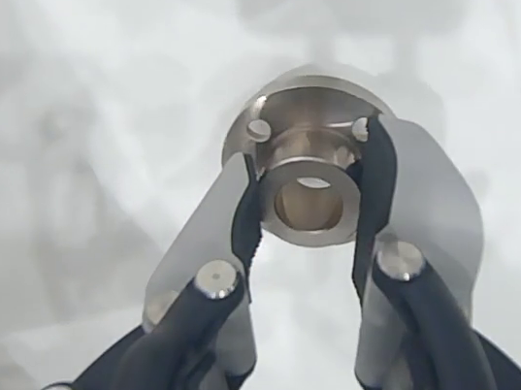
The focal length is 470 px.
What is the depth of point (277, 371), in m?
0.209
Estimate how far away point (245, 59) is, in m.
0.150
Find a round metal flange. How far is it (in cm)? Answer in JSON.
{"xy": [303, 127], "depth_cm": 12.7}
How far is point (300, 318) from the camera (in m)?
0.195
